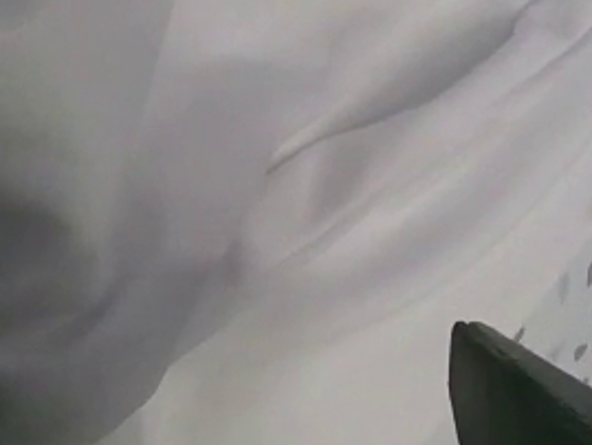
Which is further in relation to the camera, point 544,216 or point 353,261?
point 544,216

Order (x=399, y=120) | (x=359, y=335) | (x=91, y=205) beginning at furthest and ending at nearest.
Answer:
(x=359, y=335) → (x=399, y=120) → (x=91, y=205)

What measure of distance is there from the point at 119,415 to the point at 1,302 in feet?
0.110

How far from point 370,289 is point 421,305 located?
0.098 feet

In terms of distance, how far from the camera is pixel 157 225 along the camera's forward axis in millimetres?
156

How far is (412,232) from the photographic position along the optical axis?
21.8 centimetres

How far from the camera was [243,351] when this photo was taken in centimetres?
19.5

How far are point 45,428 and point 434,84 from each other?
11.8 centimetres

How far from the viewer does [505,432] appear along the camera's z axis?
0.119m

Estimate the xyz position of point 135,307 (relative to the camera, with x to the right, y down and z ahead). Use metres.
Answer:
(-0.029, 0.015, 0.155)

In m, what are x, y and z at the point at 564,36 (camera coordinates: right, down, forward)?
(0.072, -0.050, 0.233)

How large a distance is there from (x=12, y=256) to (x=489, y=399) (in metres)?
0.079

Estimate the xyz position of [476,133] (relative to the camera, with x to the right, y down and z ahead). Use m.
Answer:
(0.045, -0.023, 0.221)

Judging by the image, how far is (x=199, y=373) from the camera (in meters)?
0.188

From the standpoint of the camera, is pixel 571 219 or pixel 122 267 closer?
pixel 122 267

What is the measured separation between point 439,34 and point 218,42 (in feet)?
0.217

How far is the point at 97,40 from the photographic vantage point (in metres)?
0.135

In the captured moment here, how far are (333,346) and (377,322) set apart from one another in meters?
0.015

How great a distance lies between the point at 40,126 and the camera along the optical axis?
0.426 ft

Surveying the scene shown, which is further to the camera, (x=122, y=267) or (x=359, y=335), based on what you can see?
(x=359, y=335)

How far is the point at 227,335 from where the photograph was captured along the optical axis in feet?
0.618

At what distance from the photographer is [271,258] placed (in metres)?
0.183

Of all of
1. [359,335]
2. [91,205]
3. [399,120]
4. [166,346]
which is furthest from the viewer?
[359,335]
